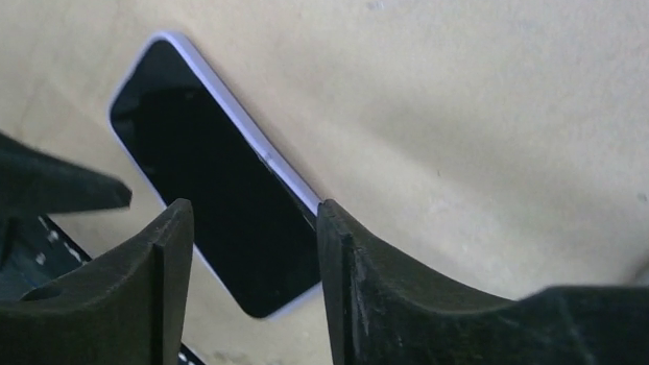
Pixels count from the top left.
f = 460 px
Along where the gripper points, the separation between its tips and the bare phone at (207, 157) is 65 mm.
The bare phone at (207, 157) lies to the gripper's left.
